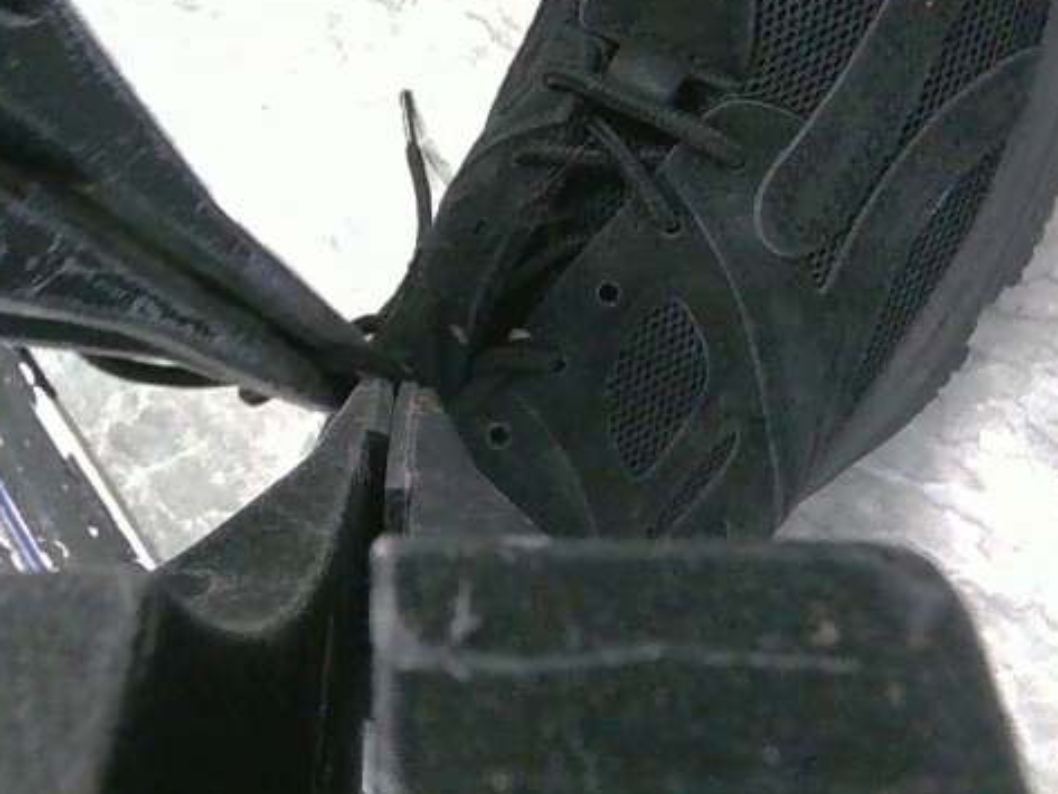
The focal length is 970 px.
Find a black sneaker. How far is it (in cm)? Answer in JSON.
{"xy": [748, 200], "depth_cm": 16.0}
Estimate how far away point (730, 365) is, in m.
0.17
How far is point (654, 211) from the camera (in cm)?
15.9
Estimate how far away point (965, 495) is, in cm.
20.6
